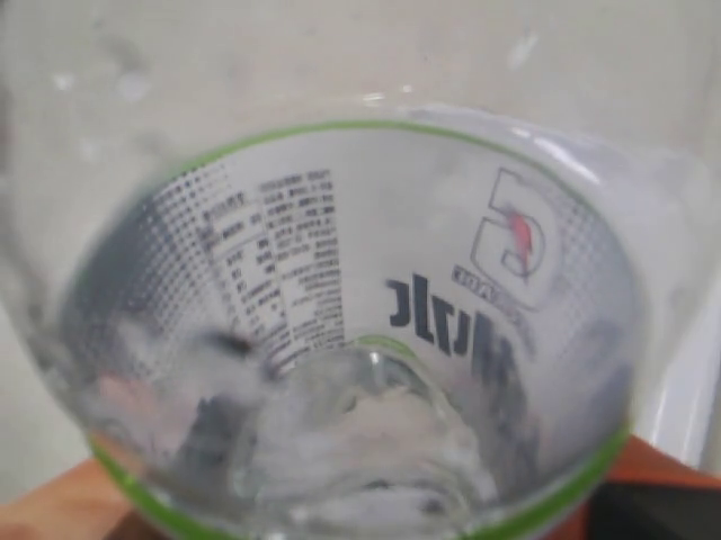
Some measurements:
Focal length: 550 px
The spot at (19, 431) appears at a camera distance of 30.1 cm.
Looking through the camera, the spot at (39, 370) is about 31.9 cm away.
The distance from the spot at (62, 437) to the spot at (70, 458) is 1.4 cm.
Checking the spot at (70, 458) against the spot at (686, 35), the one with less depth is the spot at (70, 458).
The distance from the camera to the spot at (19, 351) is 32.8 cm.
The camera sees the spot at (62, 437) at a depth of 29.4 cm.
In the real scene, the spot at (686, 35) and the spot at (39, 370) are separated by 43.9 cm, point to point.
